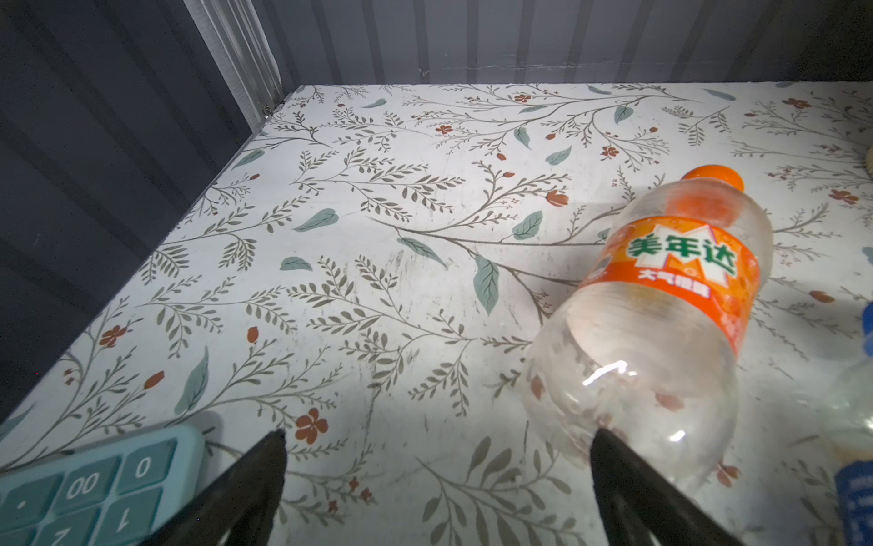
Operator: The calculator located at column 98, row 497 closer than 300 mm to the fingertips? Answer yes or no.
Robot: yes
